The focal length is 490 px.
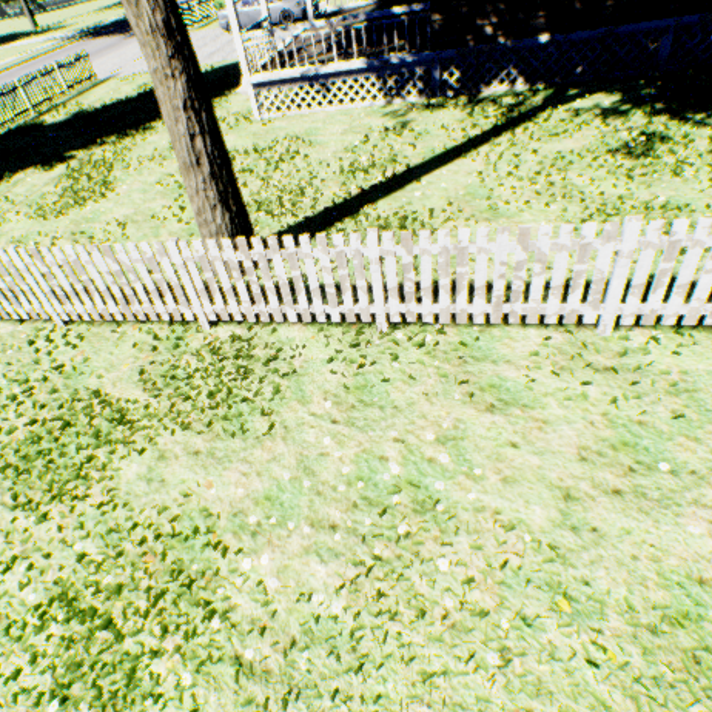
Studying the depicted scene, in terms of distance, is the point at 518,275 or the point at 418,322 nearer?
the point at 518,275

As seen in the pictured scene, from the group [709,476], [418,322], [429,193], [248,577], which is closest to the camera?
[248,577]

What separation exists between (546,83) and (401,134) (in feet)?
13.4

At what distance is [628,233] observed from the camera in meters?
4.96

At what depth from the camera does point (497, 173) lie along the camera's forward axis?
9278mm

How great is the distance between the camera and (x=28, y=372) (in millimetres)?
6600

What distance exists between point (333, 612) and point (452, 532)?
118cm

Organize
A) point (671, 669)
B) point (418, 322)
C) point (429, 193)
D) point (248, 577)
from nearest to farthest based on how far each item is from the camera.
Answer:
1. point (671, 669)
2. point (248, 577)
3. point (418, 322)
4. point (429, 193)

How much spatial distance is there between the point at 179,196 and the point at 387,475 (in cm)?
851

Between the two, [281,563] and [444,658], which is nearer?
[444,658]

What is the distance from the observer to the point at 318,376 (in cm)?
584

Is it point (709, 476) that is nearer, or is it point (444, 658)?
point (444, 658)

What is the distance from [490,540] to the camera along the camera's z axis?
416 cm

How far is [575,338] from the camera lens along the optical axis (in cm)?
582

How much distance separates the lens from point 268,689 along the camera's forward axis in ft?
11.4

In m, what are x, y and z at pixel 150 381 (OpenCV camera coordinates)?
(-2.66, 0.33, 6.14)

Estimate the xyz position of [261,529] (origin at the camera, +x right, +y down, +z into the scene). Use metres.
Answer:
(-0.88, 1.59, 4.44)

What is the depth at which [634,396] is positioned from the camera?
506 centimetres

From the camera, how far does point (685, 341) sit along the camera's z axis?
5590mm

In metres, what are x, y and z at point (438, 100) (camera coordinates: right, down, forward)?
(2.06, -6.53, 12.91)

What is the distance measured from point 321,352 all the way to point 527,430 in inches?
101

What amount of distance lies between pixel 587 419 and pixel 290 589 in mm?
3203

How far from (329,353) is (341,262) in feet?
3.75
